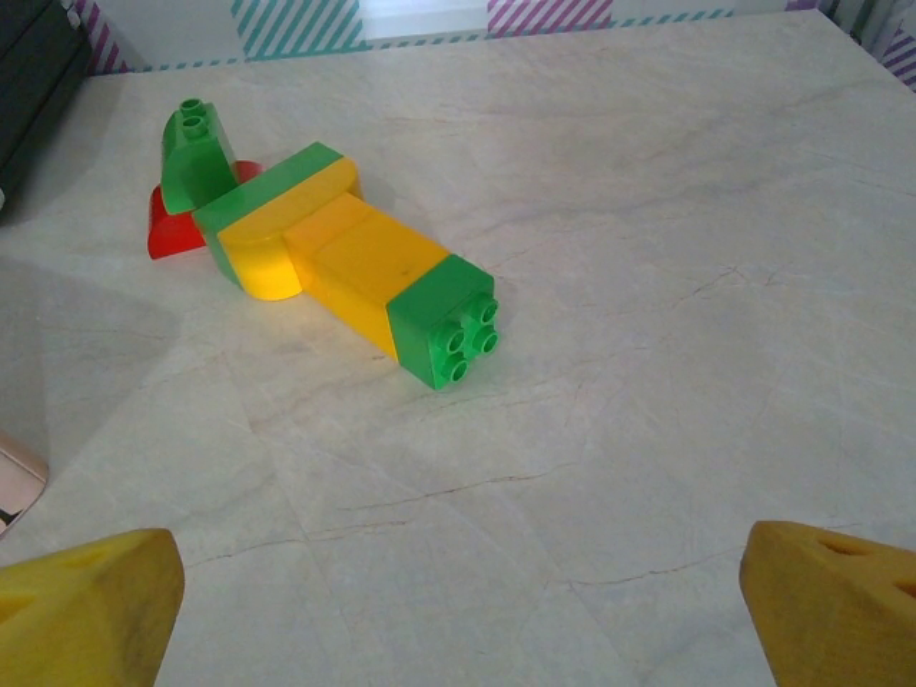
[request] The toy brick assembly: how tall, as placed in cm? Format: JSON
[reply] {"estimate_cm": 4.9}
